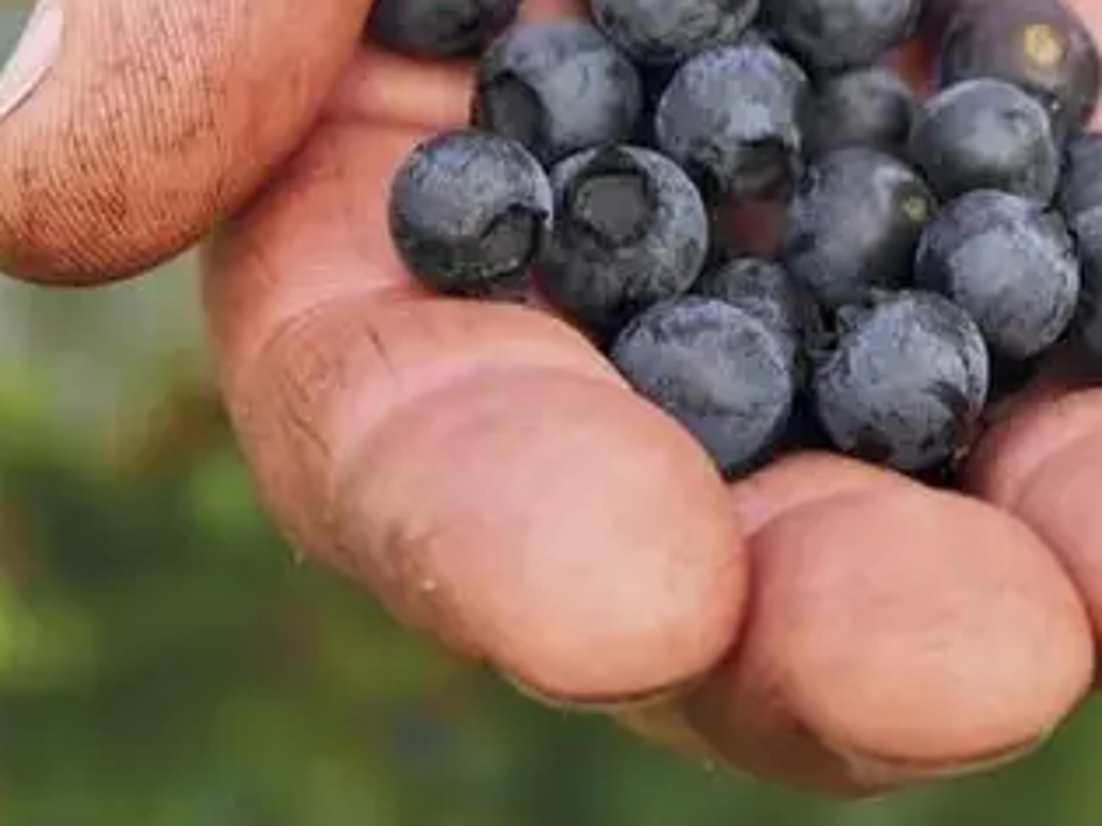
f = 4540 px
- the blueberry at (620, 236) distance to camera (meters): 0.362
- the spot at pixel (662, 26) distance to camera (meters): 0.380
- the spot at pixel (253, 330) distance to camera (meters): 0.348
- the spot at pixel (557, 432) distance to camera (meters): 0.323
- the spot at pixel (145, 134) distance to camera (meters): 0.330
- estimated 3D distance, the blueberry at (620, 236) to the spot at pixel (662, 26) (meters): 0.025
